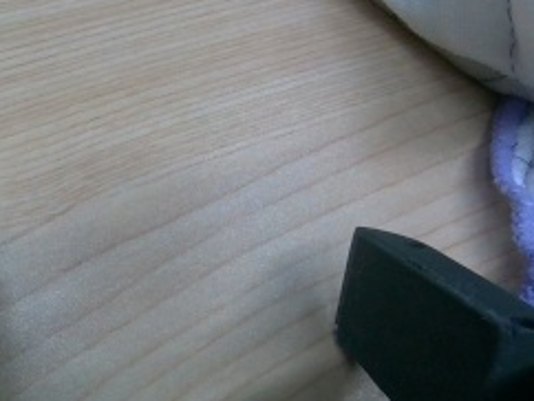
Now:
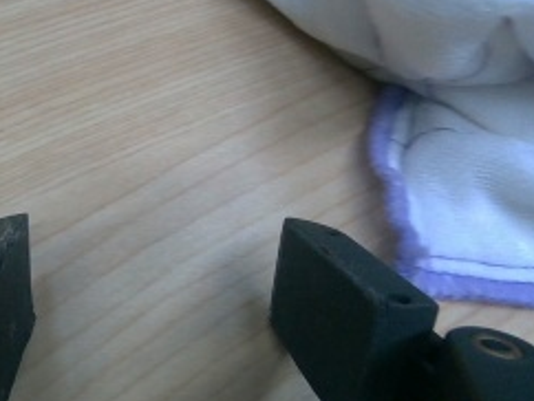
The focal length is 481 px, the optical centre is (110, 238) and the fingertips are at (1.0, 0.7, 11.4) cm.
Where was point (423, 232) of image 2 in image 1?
out of view
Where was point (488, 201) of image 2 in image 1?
out of view
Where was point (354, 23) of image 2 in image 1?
[489, 28]
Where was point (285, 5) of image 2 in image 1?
[401, 6]
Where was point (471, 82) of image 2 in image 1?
out of view
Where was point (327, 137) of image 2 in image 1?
[440, 148]
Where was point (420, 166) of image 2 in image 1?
out of view
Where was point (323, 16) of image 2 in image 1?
[448, 20]
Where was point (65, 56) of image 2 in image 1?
[162, 46]
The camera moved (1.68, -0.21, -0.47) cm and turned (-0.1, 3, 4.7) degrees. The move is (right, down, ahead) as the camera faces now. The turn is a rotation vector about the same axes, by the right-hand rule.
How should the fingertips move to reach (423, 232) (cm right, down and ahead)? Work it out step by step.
Match in image 1: out of view, so can't triangulate
Depth ≈ 11.2 cm
Right of the camera = (x − centre x) × depth / focal length = (423 − 110) × 11.2 / 481 = 7.3 cm
Down from the camera = (y − centre y) × depth / focal length = (232 − 238) × 11.2 / 481 = -0.1 cm
From the fingertips = (right, down, depth) − fingertips = (7.3, -0.1, 11.2) − (1.0, 0.7, 11.4) = (6.3, -0.8, -0.2) cm
Is that point where the fingertips would close? no
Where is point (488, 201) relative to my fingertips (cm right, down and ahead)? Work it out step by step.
Match in image 1: out of view, so can't triangulate
Depth ≈ 12.1 cm
Right of the camera = (x − centre x) × depth / focal length = (488 − 110) × 12.1 / 481 = 9.5 cm
Down from the camera = (y − centre y) × depth / focal length = (201 − 238) × 12.1 / 481 = -0.9 cm
From the fingertips = (right, down, depth) − fingertips = (9.5, -0.9, 12.1) − (1.0, 0.7, 11.4) = (8.5, -1.6, 0.7) cm
Is that point where the fingertips would close? no
